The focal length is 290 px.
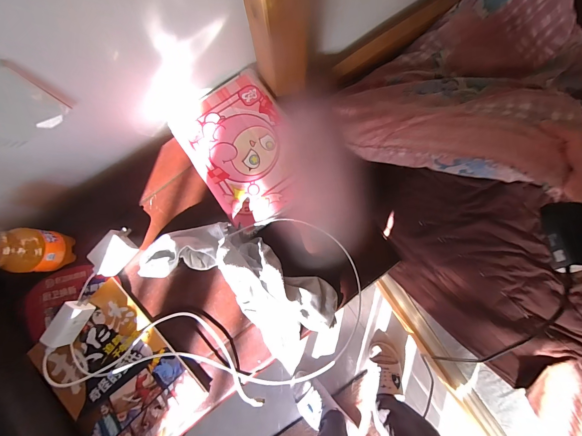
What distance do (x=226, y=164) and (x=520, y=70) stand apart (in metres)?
0.656

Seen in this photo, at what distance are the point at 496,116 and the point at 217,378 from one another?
1.830 feet

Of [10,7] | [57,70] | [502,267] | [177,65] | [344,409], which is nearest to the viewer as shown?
[177,65]

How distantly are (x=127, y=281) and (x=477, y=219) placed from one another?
0.742 meters

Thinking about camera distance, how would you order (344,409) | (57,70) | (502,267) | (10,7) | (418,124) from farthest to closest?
(344,409) > (502,267) > (57,70) > (10,7) > (418,124)

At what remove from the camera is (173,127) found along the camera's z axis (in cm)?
48.2

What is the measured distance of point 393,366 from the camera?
0.920 metres

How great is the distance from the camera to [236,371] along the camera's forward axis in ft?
1.441

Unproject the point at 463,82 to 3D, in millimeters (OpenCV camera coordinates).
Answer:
(339, -268, 572)

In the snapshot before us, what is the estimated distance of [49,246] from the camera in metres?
0.418

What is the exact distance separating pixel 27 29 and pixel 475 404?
3.844 ft

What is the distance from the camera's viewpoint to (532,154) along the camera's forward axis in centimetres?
36.0

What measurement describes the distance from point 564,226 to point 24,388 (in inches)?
27.58

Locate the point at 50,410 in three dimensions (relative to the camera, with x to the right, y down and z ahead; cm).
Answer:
(-34.3, 27.5, 41.4)

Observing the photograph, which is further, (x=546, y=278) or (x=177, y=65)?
(x=546, y=278)

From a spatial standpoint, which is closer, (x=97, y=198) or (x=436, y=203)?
(x=97, y=198)

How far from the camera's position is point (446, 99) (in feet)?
1.656

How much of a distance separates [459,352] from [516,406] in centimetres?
15.7

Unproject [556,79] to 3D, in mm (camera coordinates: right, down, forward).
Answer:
(556, -291, 609)

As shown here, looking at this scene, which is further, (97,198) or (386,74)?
(386,74)

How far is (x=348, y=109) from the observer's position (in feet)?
1.684

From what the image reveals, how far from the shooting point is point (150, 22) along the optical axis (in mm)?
342

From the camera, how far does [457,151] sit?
40.4cm
